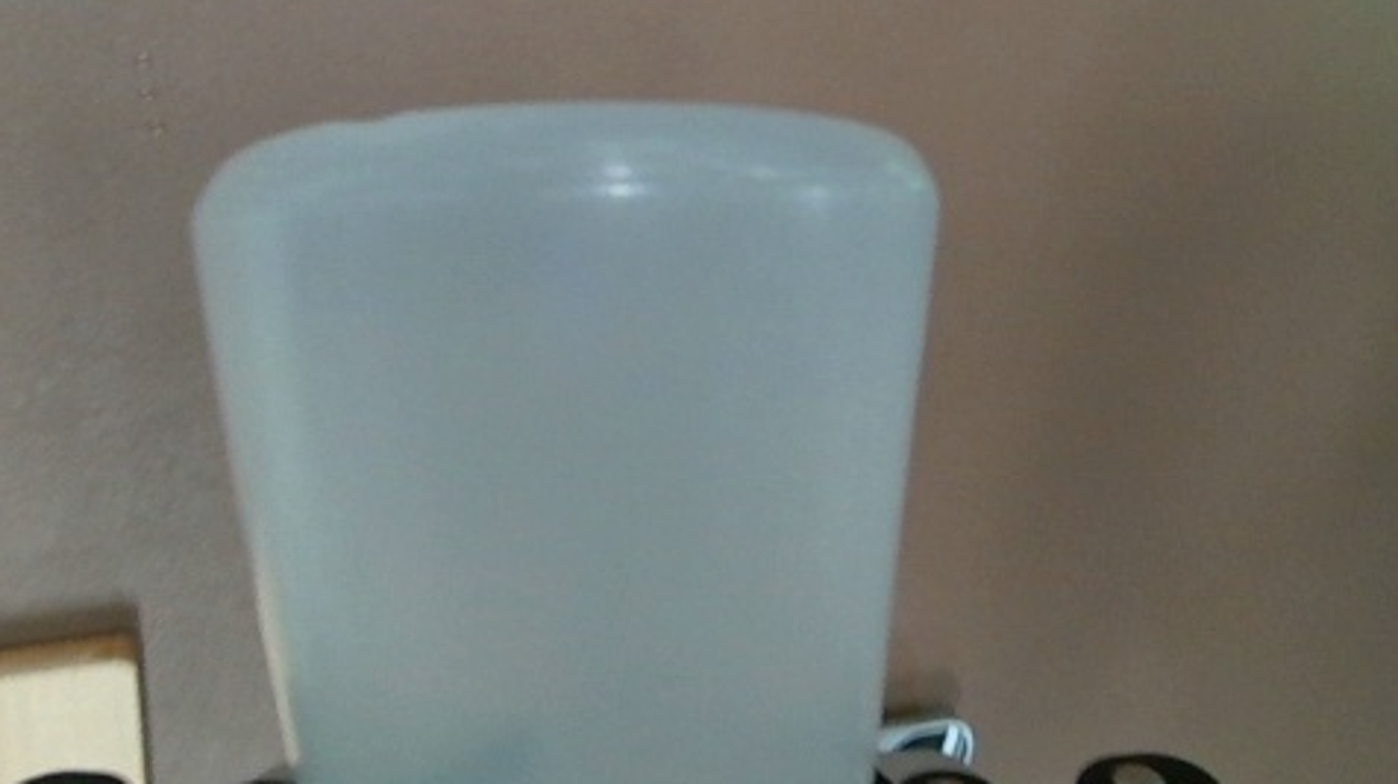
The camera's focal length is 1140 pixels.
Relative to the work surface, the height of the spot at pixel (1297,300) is 0.0cm.
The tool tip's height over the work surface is 22.6cm.
